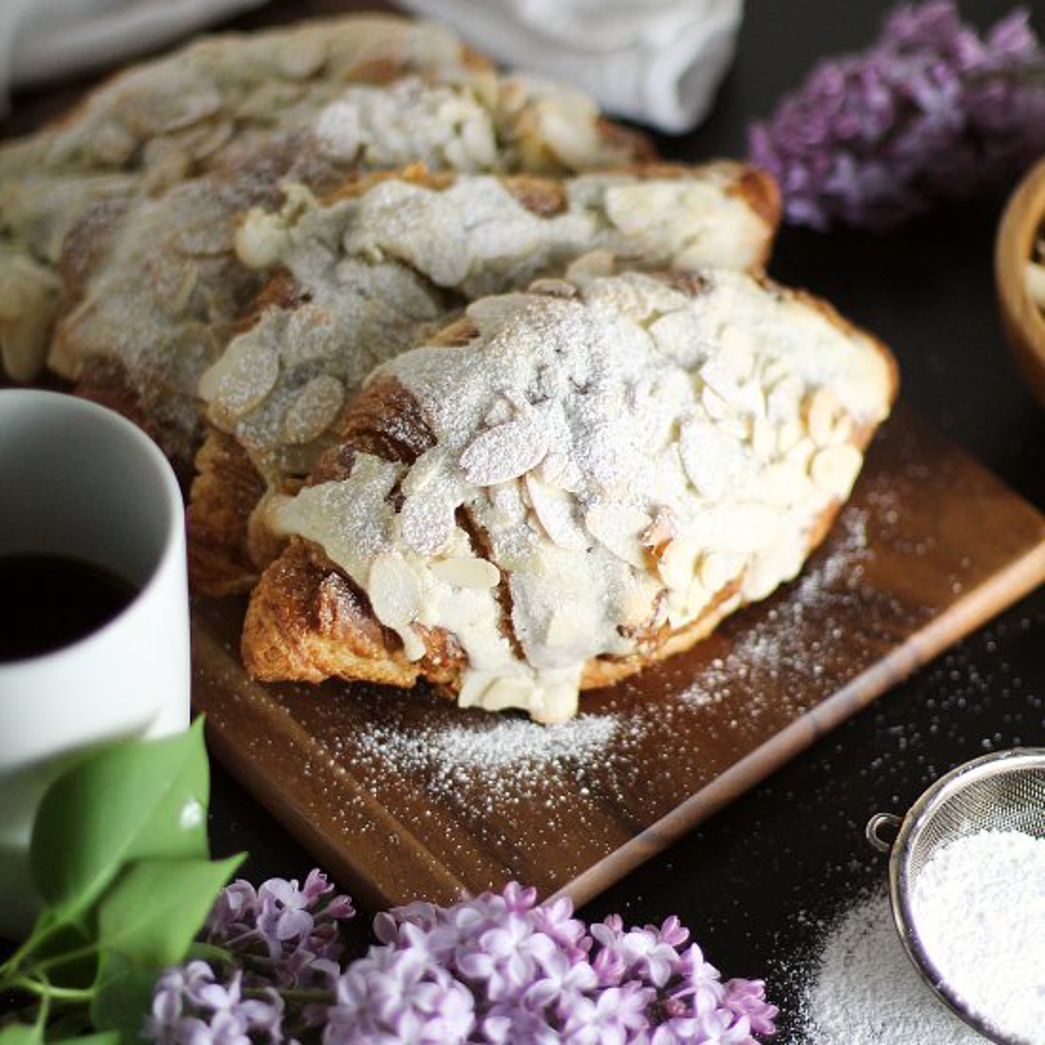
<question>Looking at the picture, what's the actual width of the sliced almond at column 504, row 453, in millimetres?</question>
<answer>13 mm</answer>
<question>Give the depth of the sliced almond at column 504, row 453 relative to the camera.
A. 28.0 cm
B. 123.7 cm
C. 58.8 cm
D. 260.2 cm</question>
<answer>C. 58.8 cm</answer>
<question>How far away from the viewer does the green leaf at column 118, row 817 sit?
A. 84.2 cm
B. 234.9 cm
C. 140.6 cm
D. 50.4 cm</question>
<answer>D. 50.4 cm</answer>
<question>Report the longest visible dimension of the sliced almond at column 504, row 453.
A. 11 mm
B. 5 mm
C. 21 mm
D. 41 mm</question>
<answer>C. 21 mm</answer>
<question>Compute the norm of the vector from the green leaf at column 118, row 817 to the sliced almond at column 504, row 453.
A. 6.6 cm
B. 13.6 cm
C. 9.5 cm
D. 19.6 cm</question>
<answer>B. 13.6 cm</answer>
